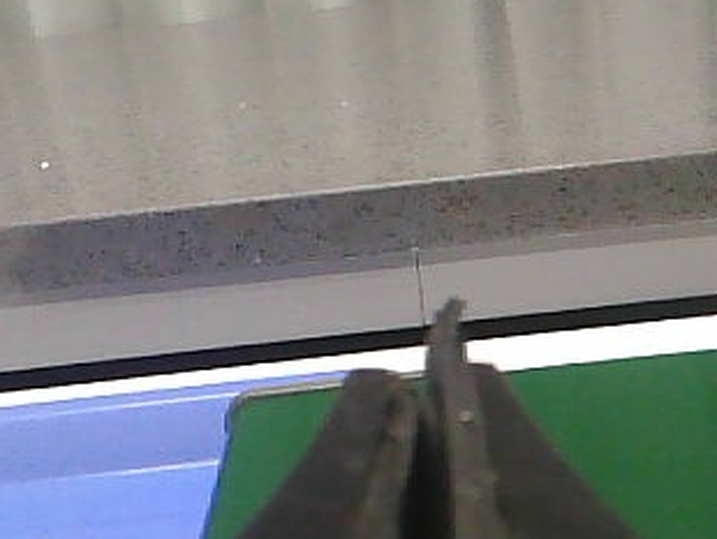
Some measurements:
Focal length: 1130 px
Please tell me whether the spot at (28, 429) or the spot at (336, 382) is farther from the camera. spot at (28, 429)
Compute the depth of the spot at (667, 146) in camera coordinates. (in cm) Digits only. 59.6
distance from the spot at (440, 153) to the spot at (28, 429)? (in cm) Digits only. 26.1
At what distance from the camera does the spot at (440, 153) appear? (in cm) Digits only. 64.0
Please tell me the depth of the spot at (586, 433) as seen from the camera. (in cm) Digits only. 39.6
